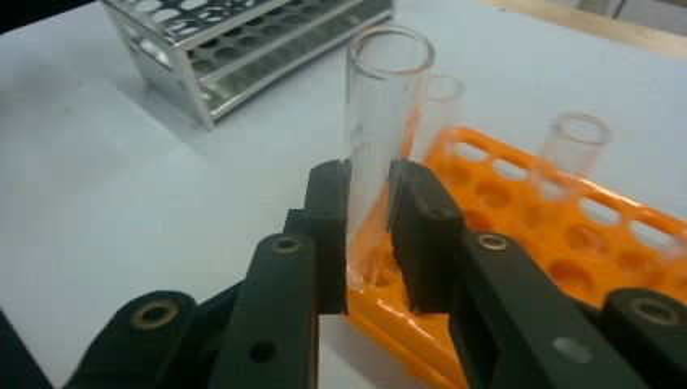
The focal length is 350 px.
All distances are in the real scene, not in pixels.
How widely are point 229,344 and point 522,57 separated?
374 millimetres

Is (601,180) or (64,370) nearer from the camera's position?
(64,370)

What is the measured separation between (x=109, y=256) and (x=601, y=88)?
400 mm

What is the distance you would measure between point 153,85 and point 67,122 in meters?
0.07

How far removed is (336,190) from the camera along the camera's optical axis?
8.8cm

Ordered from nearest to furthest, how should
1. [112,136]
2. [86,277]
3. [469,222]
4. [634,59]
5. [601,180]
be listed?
[469,222] < [86,277] < [601,180] < [112,136] < [634,59]

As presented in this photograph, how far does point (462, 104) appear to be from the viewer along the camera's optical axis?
29.4cm

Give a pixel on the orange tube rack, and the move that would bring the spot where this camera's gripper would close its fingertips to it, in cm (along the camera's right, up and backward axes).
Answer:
(567, 243), offset (9.2, -1.6, -4.5)

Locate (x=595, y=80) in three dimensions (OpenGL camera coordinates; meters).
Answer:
(0.225, 0.102, -0.312)

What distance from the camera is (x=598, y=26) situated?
40.7cm

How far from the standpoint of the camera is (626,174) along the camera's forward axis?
24.5 cm

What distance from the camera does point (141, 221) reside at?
22.8 centimetres

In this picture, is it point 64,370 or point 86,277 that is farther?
point 86,277

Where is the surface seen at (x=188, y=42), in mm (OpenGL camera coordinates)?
(-101, 99, -228)

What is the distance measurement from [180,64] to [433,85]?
204mm

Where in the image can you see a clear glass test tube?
(381, 146)

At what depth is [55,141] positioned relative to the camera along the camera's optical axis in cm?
27.5

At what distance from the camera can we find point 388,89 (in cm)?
6.3

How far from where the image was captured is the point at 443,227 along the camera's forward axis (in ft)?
0.25
